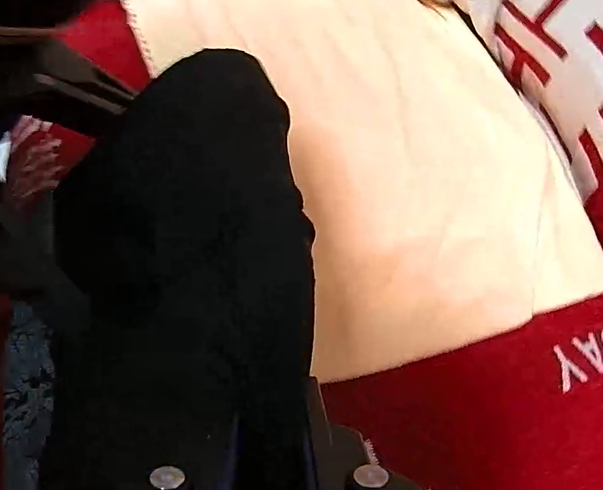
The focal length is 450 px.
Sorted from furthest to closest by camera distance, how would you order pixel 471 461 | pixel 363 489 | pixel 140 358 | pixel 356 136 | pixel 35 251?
pixel 356 136
pixel 471 461
pixel 140 358
pixel 35 251
pixel 363 489

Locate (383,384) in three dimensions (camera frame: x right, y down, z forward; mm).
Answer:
(41, 67, 209)

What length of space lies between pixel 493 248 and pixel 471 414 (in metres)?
0.12

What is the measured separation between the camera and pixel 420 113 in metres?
0.34

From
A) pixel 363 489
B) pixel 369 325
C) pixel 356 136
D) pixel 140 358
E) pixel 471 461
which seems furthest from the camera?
pixel 356 136

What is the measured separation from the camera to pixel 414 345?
0.23 metres

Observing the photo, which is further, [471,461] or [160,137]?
[471,461]

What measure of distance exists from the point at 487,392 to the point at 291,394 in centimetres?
14.5

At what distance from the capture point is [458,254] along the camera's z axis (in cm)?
26.9

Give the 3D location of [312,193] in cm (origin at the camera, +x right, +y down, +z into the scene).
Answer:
(0.7, -3.1, 27.5)

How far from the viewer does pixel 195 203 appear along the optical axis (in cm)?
15.1

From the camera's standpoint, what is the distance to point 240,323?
136 millimetres

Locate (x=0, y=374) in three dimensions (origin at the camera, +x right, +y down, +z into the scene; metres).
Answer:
(-0.146, 0.061, 0.175)

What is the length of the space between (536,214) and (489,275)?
3.48 inches

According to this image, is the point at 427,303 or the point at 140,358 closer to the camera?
the point at 140,358

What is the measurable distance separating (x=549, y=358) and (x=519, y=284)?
0.173ft

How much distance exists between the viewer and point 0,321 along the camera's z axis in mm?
187

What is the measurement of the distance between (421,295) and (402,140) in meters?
0.13

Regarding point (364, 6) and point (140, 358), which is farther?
point (364, 6)

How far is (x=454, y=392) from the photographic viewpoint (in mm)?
213

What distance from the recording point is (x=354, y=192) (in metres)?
0.28

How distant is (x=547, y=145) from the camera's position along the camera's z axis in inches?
14.35

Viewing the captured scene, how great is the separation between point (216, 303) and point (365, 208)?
158 mm
